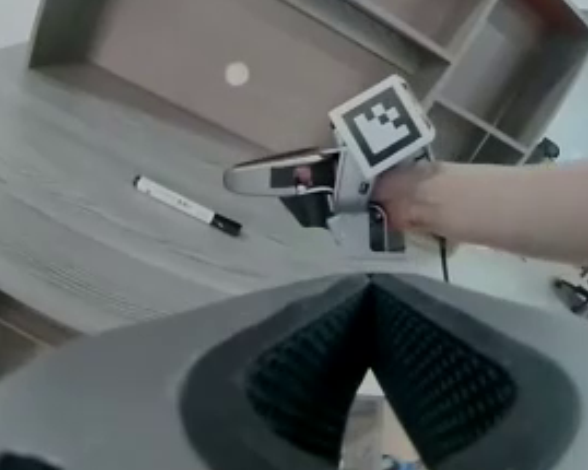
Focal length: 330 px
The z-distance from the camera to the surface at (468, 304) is 9 cm.
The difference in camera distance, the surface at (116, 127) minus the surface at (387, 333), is 33 cm.
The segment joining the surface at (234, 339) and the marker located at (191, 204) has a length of 34 cm.
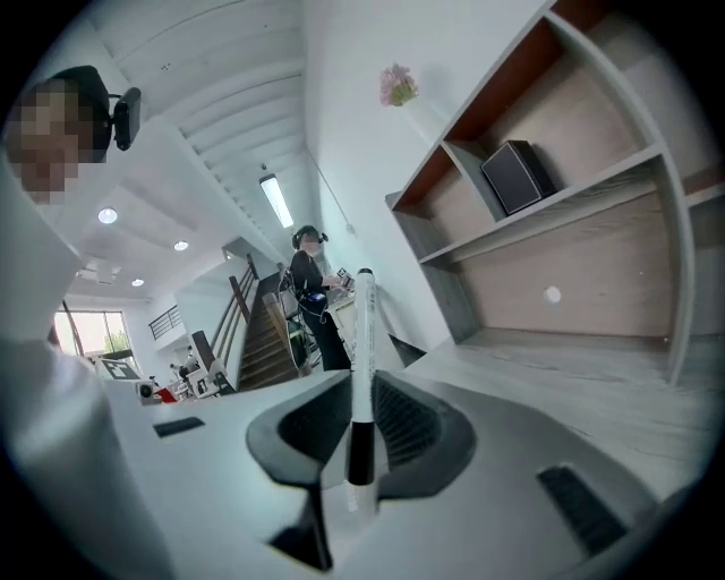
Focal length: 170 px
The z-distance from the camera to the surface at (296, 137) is 129 cm.
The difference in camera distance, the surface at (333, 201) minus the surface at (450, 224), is 103 cm.
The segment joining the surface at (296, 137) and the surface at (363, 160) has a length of 118 cm.
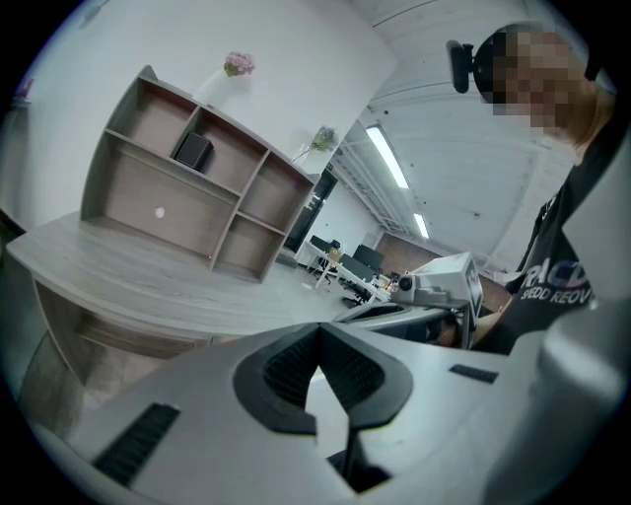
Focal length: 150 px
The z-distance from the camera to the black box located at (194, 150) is 35 cm.
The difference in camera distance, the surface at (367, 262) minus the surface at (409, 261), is -179 cm.
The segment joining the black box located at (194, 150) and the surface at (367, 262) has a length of 267 cm.
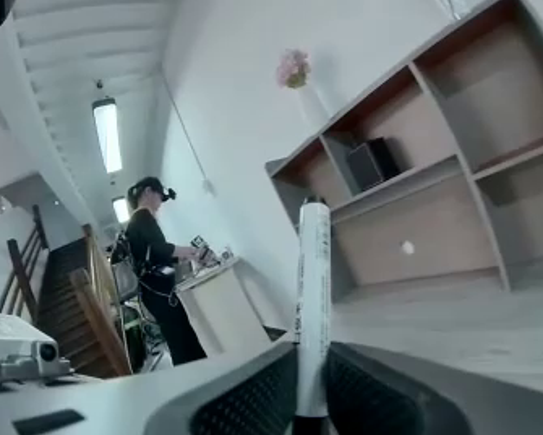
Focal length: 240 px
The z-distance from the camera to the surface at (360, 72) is 60 cm.
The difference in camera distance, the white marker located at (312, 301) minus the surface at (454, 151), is -26 cm.
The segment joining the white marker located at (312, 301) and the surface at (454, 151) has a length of 44 cm.
